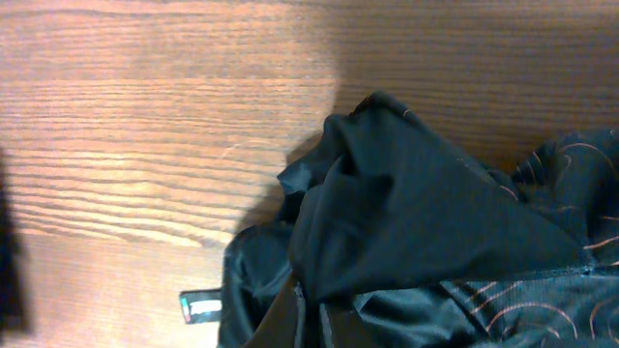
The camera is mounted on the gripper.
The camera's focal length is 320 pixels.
How far back from the lens is pixel column 464, row 299?
1. 24 cm
2. 6 cm
3. 49 cm
4. 12 cm
1
Let me check the distance from pixel column 202, row 210 to pixel column 464, row 299.
1. 22 cm
2. 34 cm
1
Would you say pixel column 310, row 150 lies more than 10 cm from where the camera is?
1. No
2. Yes
2
distance from camera to pixel column 172, row 140?
1. 44 cm
2. 26 cm
2
I'd like the distance from the camera to pixel column 191, row 258.
1. 15 cm
2. 28 cm
2
I need the actual distance from pixel column 310, row 150 to pixel column 172, row 140, not the on-screen one.
1. 12 cm
2. 3 cm
3. 6 cm
1
